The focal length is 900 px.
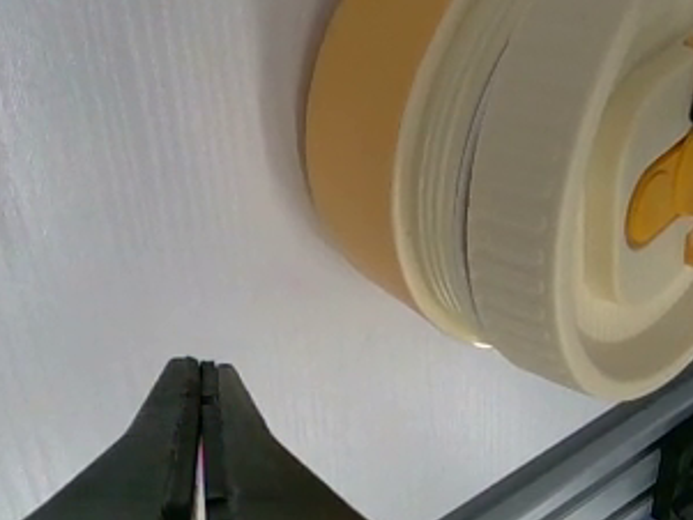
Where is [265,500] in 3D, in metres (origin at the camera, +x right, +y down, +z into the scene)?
(-0.008, 0.023, 0.087)

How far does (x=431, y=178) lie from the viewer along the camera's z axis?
0.191 m

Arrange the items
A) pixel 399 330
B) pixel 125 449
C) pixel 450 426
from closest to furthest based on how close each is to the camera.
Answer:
pixel 125 449
pixel 399 330
pixel 450 426

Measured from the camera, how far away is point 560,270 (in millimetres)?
180

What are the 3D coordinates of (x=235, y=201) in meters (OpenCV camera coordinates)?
(-0.028, -0.015, 0.222)

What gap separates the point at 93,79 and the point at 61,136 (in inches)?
0.55

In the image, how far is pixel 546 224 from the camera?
177 mm

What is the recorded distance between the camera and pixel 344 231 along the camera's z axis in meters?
0.225

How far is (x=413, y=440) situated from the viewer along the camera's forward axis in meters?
0.308

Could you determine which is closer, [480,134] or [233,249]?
[480,134]

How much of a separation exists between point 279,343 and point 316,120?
68 mm

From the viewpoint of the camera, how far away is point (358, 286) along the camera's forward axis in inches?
10.30

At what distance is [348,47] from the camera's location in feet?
0.671

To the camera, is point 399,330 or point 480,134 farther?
point 399,330

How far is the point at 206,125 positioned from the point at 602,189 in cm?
8.8

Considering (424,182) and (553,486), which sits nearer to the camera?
(424,182)

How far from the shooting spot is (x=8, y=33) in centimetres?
17.0

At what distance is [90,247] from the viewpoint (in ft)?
0.658

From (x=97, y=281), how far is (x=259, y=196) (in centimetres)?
4.7

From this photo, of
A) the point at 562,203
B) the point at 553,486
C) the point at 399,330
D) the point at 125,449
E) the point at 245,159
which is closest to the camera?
the point at 125,449

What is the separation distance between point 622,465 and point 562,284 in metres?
0.257

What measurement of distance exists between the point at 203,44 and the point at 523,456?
22.4cm

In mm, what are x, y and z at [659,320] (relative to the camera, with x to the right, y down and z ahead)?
(76, 15, 232)
